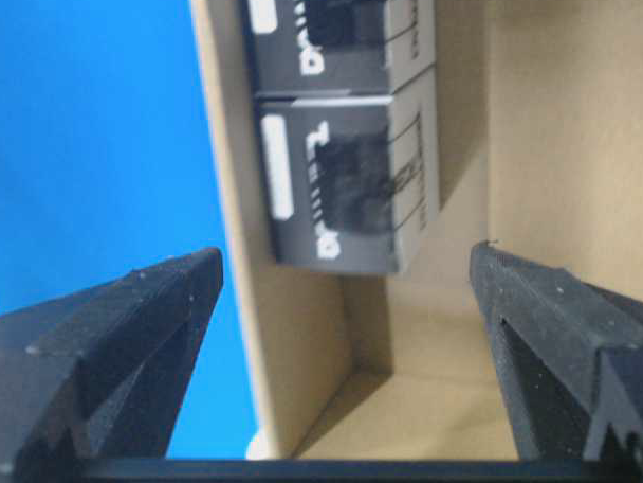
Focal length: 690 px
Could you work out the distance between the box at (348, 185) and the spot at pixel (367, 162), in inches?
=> around 0.4 in
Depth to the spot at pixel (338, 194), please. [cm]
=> around 22.5 cm
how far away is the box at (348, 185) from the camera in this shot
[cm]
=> around 22.3 cm
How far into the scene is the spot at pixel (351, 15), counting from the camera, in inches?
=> around 7.9 in
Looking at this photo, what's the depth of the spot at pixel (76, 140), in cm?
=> around 32.9 cm
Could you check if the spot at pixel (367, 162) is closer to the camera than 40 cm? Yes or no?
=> yes
